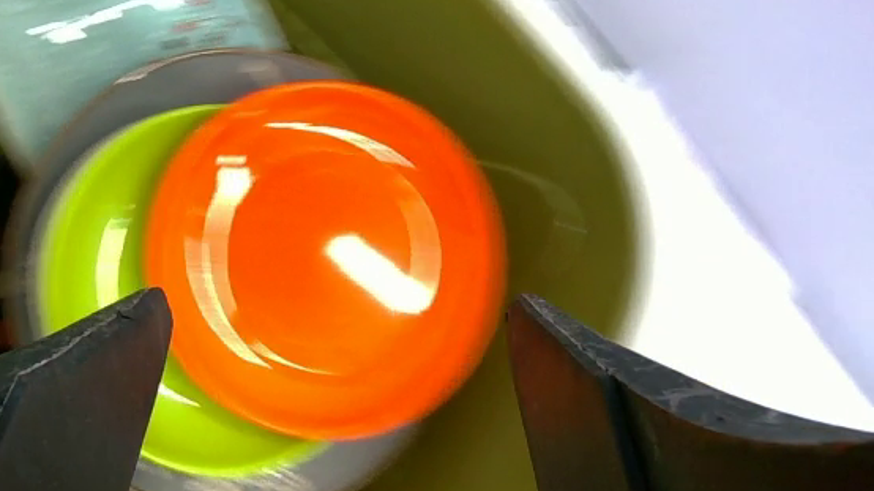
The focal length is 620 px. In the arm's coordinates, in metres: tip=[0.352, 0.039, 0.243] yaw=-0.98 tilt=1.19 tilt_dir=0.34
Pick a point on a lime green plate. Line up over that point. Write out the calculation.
Lime green plate: pixel (85, 262)
Going straight down, the gripper lands at: (197, 333)
Error right in the image ≈ -0.041 m
Error up in the image ≈ 0.025 m
Image right, in the arm's axes = (cos(yaw), sin(yaw)) = (cos(-0.98), sin(-0.98)) = (0.557, -0.830)
Image up, in the arm's axes = (-sin(yaw), cos(yaw)) = (0.830, 0.557)
Move = error right × image right + error up × image up = -0.041 × (0.557, -0.830) + 0.025 × (0.830, 0.557) = (-0.002, 0.048) m
Goal = tip + move = (0.352, 0.039) + (-0.002, 0.048) = (0.350, 0.087) m
Distance to move = √((-0.002)² + 0.048²) = 0.048 m
Lined up already (within 0.02 m)? 0.048 ≥ 0.02, so no
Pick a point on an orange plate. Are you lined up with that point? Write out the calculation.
Orange plate: pixel (330, 254)
Going straight down, the gripper lands at: (197, 333)
Error right in the image ≈ 0.052 m
Error up in the image ≈ 0.034 m
Image right, in the arm's axes = (cos(yaw), sin(yaw)) = (cos(-0.98), sin(-0.98)) = (0.557, -0.830)
Image up, in the arm's axes = (-sin(yaw), cos(yaw)) = (0.830, 0.557)
Move = error right × image right + error up × image up = 0.052 × (0.557, -0.830) + 0.034 × (0.830, 0.557) = (0.057, -0.024) m
Goal = tip + move = (0.352, 0.039) + (0.057, -0.024) = (0.409, 0.015) m
Distance to move = √(0.057² + (-0.024)²) = 0.062 m
Lined up (within 0.02 m)? 0.062 ≥ 0.02, so no
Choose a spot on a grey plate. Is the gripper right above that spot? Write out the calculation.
Grey plate: pixel (262, 480)
Going straight down, the gripper lands at: (197, 333)
Error right in the image ≈ 0.042 m
Error up in the image ≈ -0.061 m
Image right, in the arm's axes = (cos(yaw), sin(yaw)) = (cos(-0.98), sin(-0.98)) = (0.557, -0.830)
Image up, in the arm's axes = (-sin(yaw), cos(yaw)) = (0.830, 0.557)
Move = error right × image right + error up × image up = 0.042 × (0.557, -0.830) + (-0.061) × (0.830, 0.557) = (-0.027, -0.069) m
Goal = tip + move = (0.352, 0.039) + (-0.027, -0.069) = (0.325, -0.030) m
Distance to move = √((-0.027)² + (-0.069)²) = 0.074 m
Lined up (within 0.02 m)? 0.074 ≥ 0.02, so no
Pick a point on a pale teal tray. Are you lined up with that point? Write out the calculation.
Pale teal tray: pixel (101, 18)
Going straight down, the gripper lands at: (197, 333)
Error right in the image ≈ -0.043 m
Error up in the image ≈ 0.139 m
Image right, in the arm's axes = (cos(yaw), sin(yaw)) = (cos(-0.98), sin(-0.98)) = (0.557, -0.830)
Image up, in the arm's axes = (-sin(yaw), cos(yaw)) = (0.830, 0.557)
Move = error right × image right + error up × image up = -0.043 × (0.557, -0.830) + 0.139 × (0.830, 0.557) = (0.091, 0.113) m
Goal = tip + move = (0.352, 0.039) + (0.091, 0.113) = (0.443, 0.152) m
Distance to move = √(0.091² + 0.113²) = 0.145 m
Lined up (within 0.02 m)? 0.145 ≥ 0.02, so no
